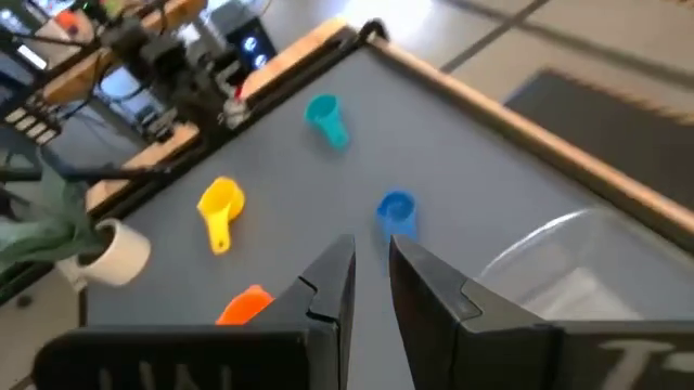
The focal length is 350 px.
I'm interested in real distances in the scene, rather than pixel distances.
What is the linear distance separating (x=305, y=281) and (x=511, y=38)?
2169 millimetres

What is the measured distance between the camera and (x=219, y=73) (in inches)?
24.13

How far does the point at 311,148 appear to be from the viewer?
698mm

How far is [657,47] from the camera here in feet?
4.918

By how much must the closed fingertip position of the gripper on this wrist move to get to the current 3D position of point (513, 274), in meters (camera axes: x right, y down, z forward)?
(0.191, 0.079, 0.315)

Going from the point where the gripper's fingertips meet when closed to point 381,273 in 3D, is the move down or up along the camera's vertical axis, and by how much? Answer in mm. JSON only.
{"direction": "down", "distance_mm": 91}

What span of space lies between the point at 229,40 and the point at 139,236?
16.54 inches

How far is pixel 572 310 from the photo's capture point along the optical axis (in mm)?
377

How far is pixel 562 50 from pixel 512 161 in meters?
1.548

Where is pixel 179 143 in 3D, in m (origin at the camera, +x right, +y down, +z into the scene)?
(-0.391, -0.119, 0.813)

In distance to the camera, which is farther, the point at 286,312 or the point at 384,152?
the point at 384,152

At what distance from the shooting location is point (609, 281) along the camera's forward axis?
15.09 inches

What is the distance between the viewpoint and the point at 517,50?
178.3cm

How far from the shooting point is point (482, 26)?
1989mm

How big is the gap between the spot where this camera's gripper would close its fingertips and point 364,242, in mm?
423

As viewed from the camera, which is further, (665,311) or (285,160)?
(285,160)

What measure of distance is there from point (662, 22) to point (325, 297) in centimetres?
221.4

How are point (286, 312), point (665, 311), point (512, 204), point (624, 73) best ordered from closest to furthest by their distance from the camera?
point (286, 312)
point (665, 311)
point (512, 204)
point (624, 73)

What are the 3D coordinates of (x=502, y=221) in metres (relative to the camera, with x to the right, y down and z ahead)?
(0.207, 0.036, 0.469)

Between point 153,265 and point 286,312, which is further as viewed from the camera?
point 153,265

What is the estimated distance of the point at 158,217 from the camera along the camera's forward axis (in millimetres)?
730

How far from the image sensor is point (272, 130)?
0.783m

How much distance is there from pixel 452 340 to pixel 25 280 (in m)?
0.905

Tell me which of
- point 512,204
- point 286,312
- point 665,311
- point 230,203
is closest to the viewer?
point 286,312

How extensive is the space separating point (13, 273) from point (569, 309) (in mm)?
942

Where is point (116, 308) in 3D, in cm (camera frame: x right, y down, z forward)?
(-41.4, 20.4, 62.4)

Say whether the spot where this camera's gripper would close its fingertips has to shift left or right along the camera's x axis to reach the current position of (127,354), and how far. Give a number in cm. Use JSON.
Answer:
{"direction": "left", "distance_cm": 3.2}
